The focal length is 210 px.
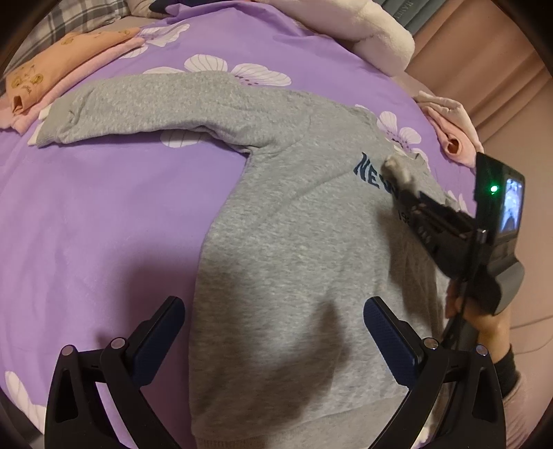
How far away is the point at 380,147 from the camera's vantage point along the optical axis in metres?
0.30

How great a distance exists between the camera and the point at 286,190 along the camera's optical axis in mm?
173

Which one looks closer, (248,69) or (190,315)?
(190,315)

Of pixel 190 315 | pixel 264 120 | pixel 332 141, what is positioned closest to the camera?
pixel 190 315

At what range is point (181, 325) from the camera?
100 mm

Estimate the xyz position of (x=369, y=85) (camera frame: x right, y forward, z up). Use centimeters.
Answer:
(22.2, 37.7, 36.0)

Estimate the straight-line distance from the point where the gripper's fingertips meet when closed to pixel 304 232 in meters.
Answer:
0.06

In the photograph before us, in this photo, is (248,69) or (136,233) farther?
(248,69)

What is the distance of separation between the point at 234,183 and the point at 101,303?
13.3cm

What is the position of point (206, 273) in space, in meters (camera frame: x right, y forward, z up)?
(-0.042, 0.124, -0.022)

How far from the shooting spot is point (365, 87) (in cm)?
37.6

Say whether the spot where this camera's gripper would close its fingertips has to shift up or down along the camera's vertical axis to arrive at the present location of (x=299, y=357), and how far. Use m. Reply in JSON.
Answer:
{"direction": "down", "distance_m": 0.043}

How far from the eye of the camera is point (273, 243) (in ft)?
0.50

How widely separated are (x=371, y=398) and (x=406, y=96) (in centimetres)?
64.9

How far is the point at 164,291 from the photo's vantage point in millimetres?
115

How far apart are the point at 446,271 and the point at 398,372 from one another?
11.6cm

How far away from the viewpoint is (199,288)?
0.12 meters

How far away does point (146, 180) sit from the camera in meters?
0.14

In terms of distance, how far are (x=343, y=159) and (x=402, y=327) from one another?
0.657ft

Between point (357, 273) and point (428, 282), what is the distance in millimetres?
136

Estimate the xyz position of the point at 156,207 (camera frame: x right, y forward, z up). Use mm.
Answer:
(-84, 132, 21)

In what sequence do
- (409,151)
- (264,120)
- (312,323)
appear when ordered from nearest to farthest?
1. (312,323)
2. (264,120)
3. (409,151)

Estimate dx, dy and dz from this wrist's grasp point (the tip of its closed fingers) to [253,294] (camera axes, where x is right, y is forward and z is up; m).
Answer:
(-0.014, 0.000, -0.001)

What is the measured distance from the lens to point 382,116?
1.243 ft

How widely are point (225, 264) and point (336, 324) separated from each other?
0.294 ft

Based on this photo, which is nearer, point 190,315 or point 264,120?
point 190,315

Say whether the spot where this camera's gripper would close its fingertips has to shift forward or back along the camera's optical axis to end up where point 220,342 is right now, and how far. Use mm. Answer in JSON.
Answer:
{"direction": "back", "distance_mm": 21}
